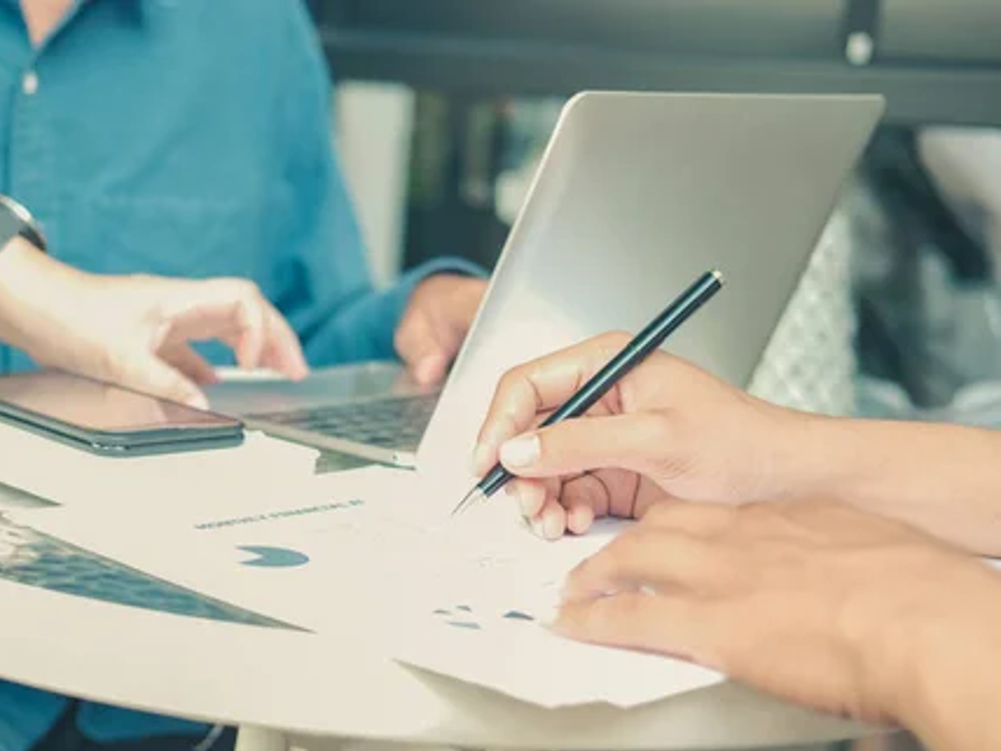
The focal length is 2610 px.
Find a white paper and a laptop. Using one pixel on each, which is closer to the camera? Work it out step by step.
White paper: pixel (389, 581), depth ≈ 112.3 cm
Laptop: pixel (611, 260), depth ≈ 126.9 cm
Depths: 112.3 < 126.9
Closer: white paper
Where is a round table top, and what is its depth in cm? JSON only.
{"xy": [162, 656], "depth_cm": 104.6}
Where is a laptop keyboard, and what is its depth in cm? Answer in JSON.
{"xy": [366, 419], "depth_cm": 144.0}
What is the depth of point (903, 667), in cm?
102.7
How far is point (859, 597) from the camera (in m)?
1.05
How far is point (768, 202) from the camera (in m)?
1.36
